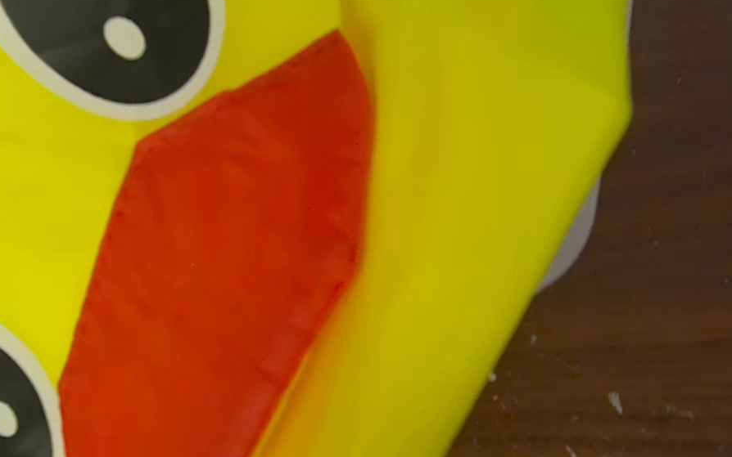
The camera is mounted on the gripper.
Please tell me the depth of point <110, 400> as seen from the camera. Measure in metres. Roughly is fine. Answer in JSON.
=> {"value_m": 0.11}
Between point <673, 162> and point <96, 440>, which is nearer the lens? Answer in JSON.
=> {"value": "point <96, 440>"}
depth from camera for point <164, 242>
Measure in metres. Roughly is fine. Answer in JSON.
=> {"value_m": 0.11}
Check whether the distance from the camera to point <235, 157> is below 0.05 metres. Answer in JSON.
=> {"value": false}
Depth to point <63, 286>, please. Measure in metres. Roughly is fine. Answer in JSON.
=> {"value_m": 0.12}
